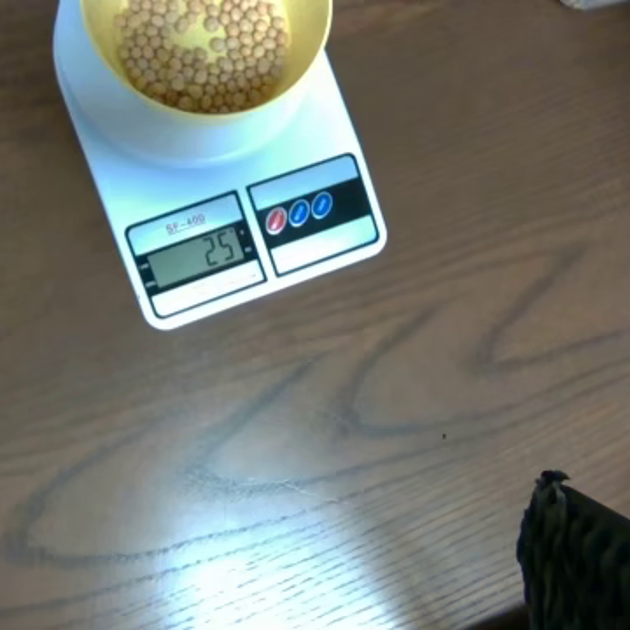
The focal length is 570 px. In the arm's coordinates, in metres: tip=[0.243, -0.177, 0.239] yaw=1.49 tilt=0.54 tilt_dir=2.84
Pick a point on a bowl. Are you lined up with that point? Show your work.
Bowl: at (305, 44)
Where the gripper would land: (200, 402)
Error right in the picture ≈ 0.049 m
Error up in the picture ≈ 0.189 m
Picture right, in the arm's axes = (cos(yaw), sin(yaw)) = (cos(1.49), sin(1.49)) = (0.081, 0.997)
Picture up, in the arm's axes = (-sin(yaw), cos(yaw)) = (-0.997, 0.081)
Move = error right × picture right + error up × picture up = 0.049 × (0.081, 0.997) + 0.189 × (-0.997, 0.081) = (-0.184, 0.064) m
Goal = tip + move = (0.243, -0.177) + (-0.184, 0.064) = (0.059, -0.113) m
Distance to move = √((-0.184)² + 0.064²) = 0.195 m
Lined up (within 0.02 m)? 0.195 ≥ 0.02, so no
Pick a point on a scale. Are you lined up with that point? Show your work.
Scale: at (242, 209)
Where the gripper would land: (200, 402)
Error right in the picture ≈ 0.022 m
Error up in the picture ≈ 0.112 m
Picture right, in the arm's axes = (cos(yaw), sin(yaw)) = (cos(1.49), sin(1.49)) = (0.081, 0.997)
Picture up, in the arm's axes = (-sin(yaw), cos(yaw)) = (-0.997, 0.081)
Move = error right × picture right + error up × picture up = 0.022 × (0.081, 0.997) + 0.112 × (-0.997, 0.081) = (-0.110, 0.031) m
Goal = tip + move = (0.243, -0.177) + (-0.110, 0.031) = (0.133, -0.146) m
Distance to move = √((-0.110)² + 0.031²) = 0.114 m
Lined up (within 0.02 m)? 0.114 ≥ 0.02, so no
